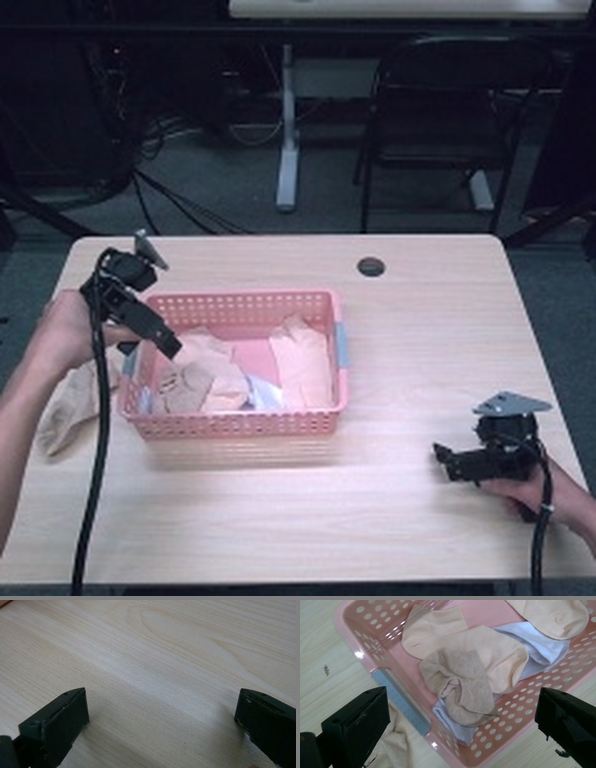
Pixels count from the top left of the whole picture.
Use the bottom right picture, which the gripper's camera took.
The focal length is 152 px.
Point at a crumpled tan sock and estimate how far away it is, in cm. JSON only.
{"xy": [464, 684], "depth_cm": 20.1}
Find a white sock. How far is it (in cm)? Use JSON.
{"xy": [541, 649], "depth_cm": 20.0}
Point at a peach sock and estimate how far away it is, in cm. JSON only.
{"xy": [439, 629], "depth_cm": 22.0}
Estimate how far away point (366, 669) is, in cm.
14.3
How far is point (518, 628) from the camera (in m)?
0.220
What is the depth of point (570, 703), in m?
0.067
